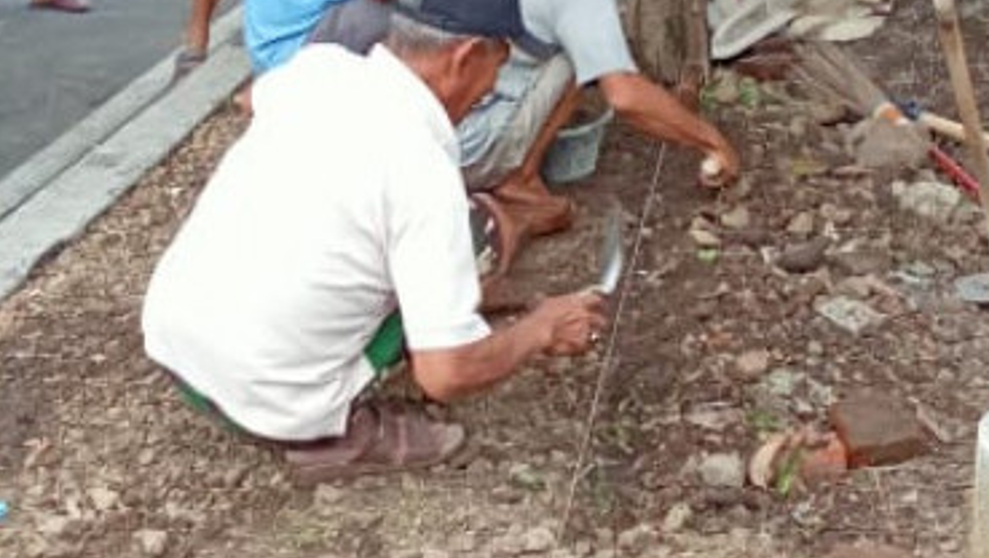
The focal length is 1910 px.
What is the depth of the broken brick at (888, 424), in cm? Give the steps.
Opposite edges: (831, 429), (931, 429)
True size ≈ 19.7 cm
Apparent size = 931 - 831 = 100 px
Distance = focal length × true size / apparent size = 1910 × 19.7 / 100 = 376.3 cm
